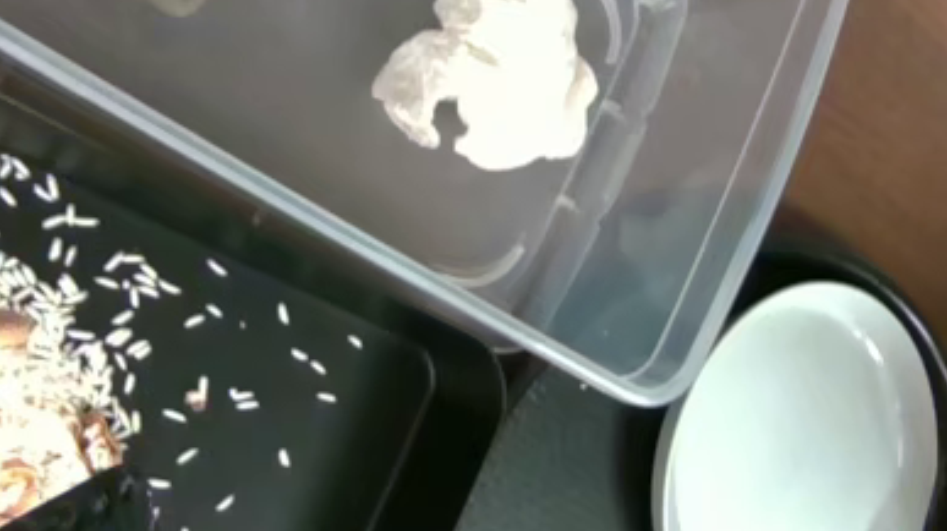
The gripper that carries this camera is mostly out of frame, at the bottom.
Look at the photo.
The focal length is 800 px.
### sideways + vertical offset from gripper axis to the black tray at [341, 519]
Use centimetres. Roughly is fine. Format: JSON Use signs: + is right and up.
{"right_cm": -7, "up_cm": -15}

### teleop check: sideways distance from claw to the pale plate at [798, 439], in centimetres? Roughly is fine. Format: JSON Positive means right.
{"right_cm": 13}

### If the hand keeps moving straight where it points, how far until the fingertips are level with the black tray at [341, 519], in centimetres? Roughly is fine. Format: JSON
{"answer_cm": 14}

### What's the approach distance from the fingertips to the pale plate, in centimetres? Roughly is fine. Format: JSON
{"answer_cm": 24}

